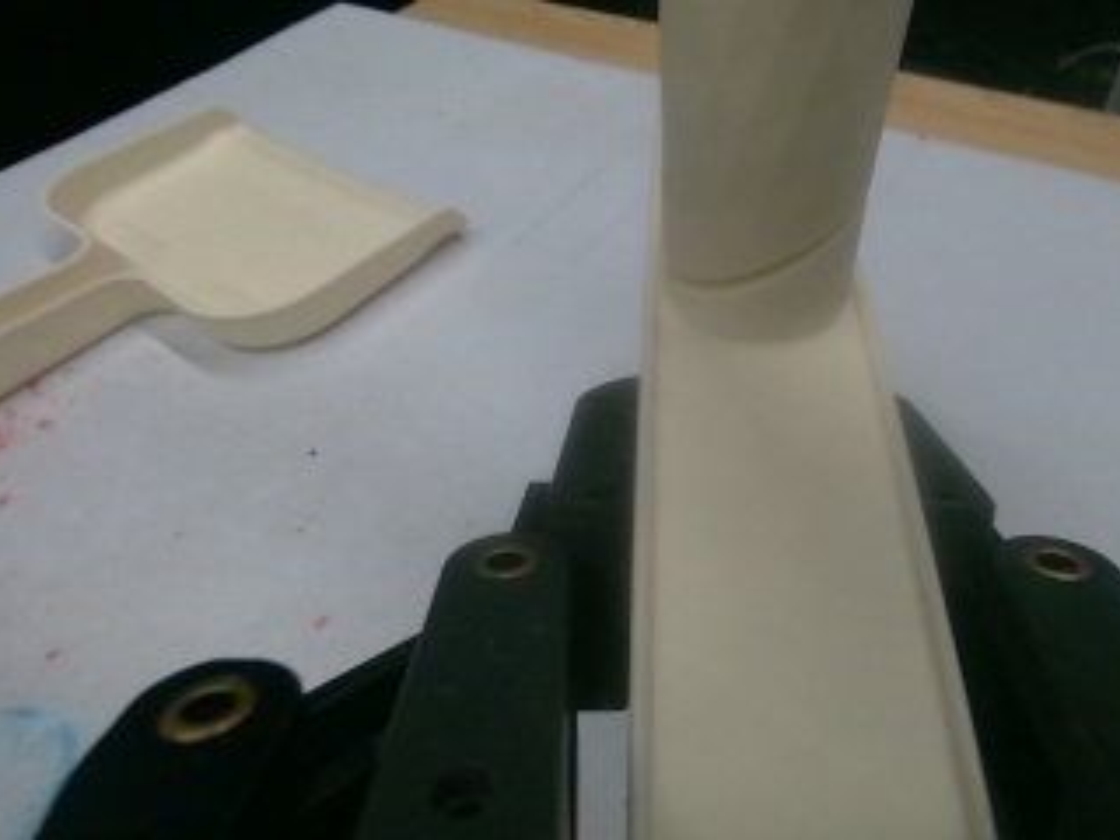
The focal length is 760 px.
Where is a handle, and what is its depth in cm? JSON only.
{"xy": [1, 341], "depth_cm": 26.1}
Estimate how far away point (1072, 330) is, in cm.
26.4
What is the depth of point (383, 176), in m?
0.354
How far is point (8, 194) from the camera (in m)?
0.362
